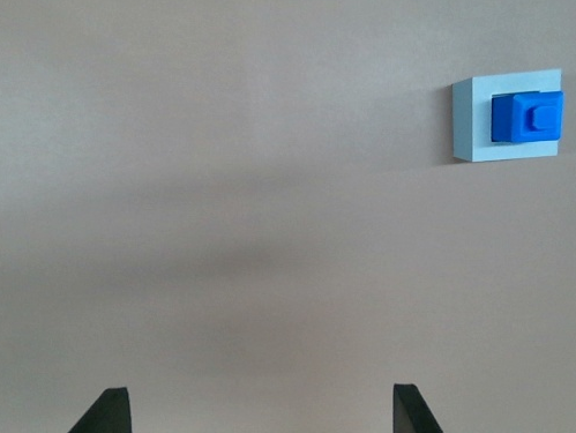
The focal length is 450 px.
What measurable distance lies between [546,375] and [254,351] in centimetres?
41.9

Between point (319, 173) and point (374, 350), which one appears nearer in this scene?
point (319, 173)

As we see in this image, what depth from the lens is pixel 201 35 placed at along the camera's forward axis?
1.867 ft

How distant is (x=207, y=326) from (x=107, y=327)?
6.00 inches

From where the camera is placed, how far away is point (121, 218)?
2.055 feet

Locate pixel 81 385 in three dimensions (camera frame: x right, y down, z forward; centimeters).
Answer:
(-32.2, 26.3, 68.5)

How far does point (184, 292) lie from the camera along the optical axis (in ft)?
2.100

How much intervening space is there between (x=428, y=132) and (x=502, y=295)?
24.6cm

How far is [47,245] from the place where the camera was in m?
0.644

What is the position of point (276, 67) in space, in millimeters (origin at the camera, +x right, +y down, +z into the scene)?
(-15, -188, 569)

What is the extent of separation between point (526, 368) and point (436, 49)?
456mm

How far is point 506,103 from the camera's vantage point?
17.90 inches

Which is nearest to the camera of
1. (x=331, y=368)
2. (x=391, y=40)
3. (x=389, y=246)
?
(x=391, y=40)

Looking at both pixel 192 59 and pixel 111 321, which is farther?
pixel 111 321

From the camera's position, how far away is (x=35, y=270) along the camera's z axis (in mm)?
654

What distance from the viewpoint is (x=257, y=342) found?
2.115 ft

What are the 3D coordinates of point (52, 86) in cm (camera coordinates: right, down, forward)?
(-31.4, -17.4, 59.8)

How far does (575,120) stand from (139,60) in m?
0.558

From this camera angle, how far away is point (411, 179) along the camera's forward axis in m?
0.581

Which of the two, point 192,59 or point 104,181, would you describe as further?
point 104,181

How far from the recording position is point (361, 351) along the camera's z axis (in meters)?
0.633

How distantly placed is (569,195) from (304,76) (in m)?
0.374

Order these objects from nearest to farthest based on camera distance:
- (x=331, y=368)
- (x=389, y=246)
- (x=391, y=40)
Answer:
1. (x=391, y=40)
2. (x=389, y=246)
3. (x=331, y=368)
